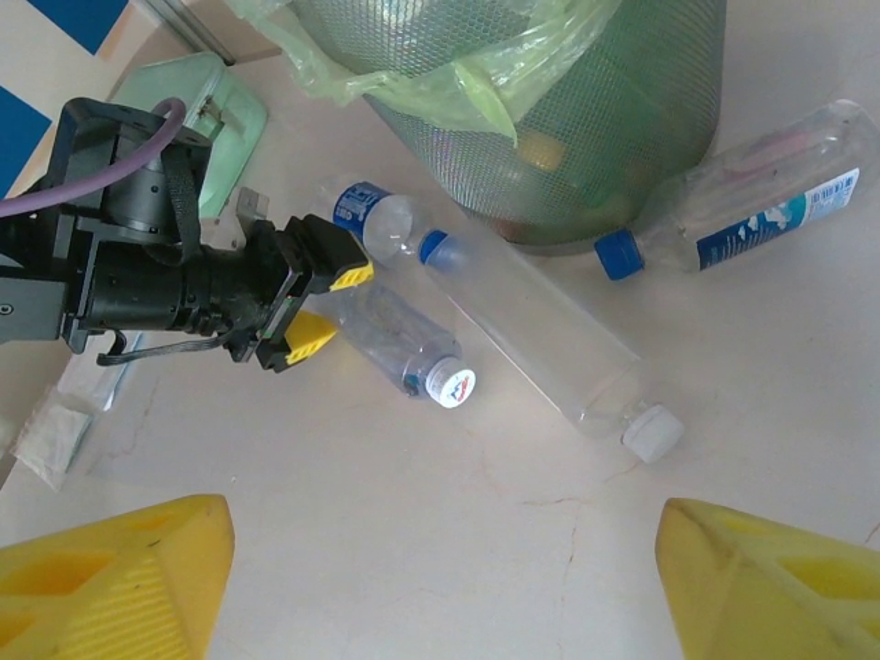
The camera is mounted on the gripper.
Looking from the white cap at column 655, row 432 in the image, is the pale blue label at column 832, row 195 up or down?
Up.
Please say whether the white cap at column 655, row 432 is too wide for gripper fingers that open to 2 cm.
Yes.
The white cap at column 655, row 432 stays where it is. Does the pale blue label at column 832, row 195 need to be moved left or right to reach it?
Left.
